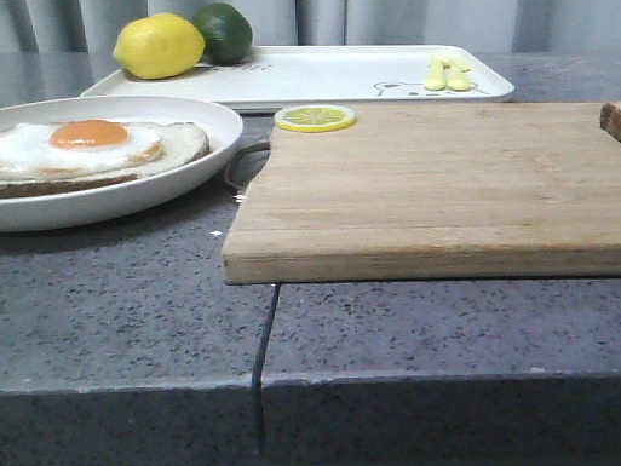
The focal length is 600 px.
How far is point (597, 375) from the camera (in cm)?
21.0
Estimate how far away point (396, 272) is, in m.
0.258
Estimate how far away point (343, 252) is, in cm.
25.5
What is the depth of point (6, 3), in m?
0.791
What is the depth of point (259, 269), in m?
0.254
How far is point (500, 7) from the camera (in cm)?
78.9
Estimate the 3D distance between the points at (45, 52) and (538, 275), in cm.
77.1
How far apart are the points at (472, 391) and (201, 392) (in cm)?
9.4
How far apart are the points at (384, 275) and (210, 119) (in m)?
0.222
